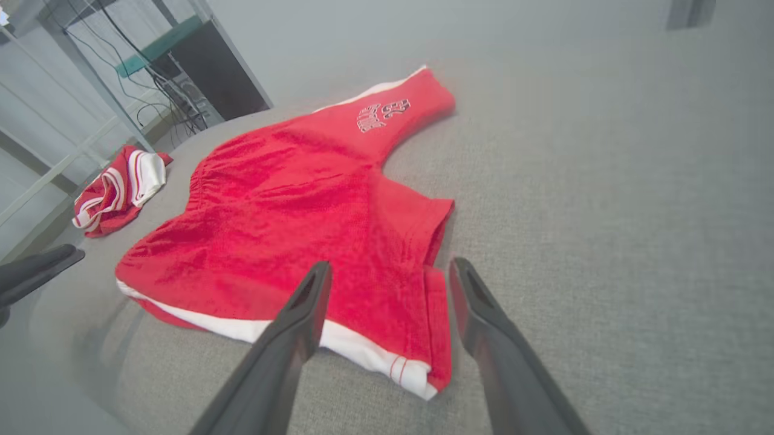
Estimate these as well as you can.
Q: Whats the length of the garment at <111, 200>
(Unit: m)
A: around 0.154 m
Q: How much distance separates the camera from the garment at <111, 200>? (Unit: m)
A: around 0.443 m
